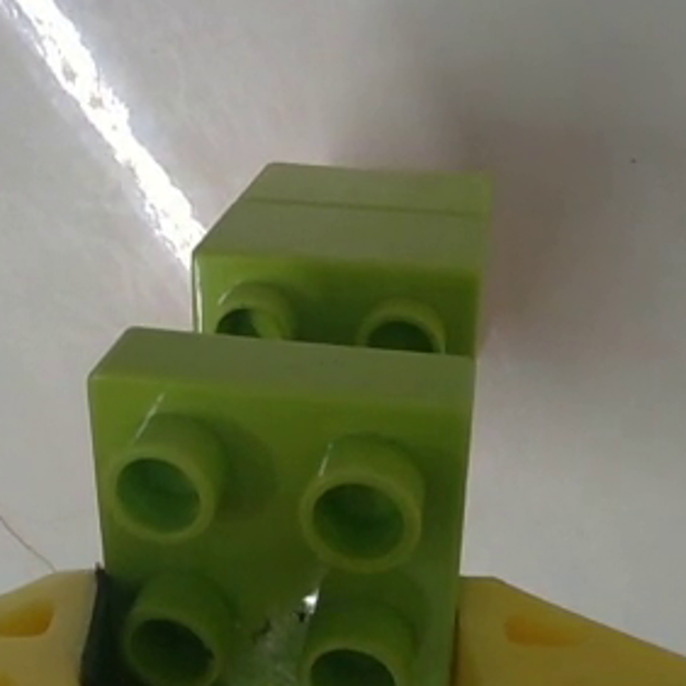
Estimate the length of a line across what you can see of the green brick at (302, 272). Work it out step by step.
Real span: about 3.1 cm
Edges: (194, 265), (481, 285)
Span in pixels = sqrt((481 - 194)^2 + (285 - 265)^2) = 288 px
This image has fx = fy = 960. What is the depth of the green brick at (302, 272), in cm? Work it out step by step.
Distance from the camera = focal length * real span / span in pixels = 960 * 3.1 / 288 = 10.3 cm
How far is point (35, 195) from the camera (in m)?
0.19
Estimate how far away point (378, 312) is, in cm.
10.2
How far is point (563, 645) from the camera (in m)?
0.08
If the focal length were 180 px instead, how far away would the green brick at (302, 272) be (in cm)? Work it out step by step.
Distance from the camera = focal length * real span / span in pixels = 180 * 3.1 / 288 = 1.9 cm
